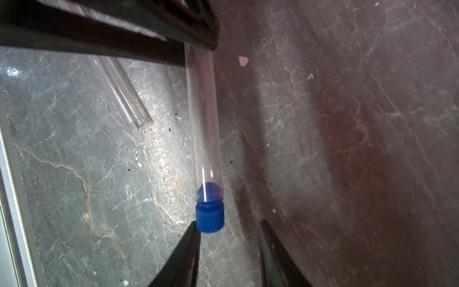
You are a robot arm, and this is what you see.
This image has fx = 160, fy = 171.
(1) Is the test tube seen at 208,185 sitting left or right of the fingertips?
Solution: Left!
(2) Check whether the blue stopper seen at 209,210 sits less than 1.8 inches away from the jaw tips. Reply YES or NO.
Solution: YES
